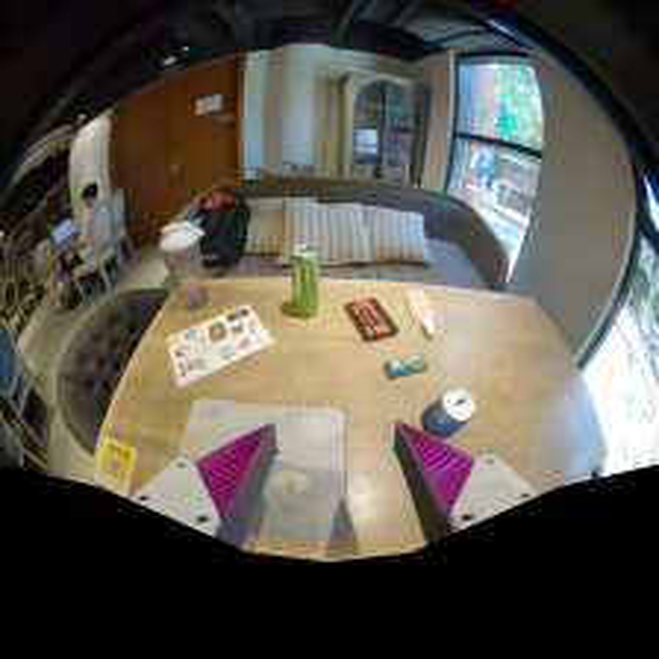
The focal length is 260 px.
nearer the camera? the spot at pixel (507, 228) or the spot at pixel (410, 378) the spot at pixel (410, 378)
Point to a wooden table, then give the depth in inches. (310, 369), 18.2in
Find the difference in distance from the camera, the grey sofa at pixel (454, 216) versus the spot at pixel (325, 516). 42.2in
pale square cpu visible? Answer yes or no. no
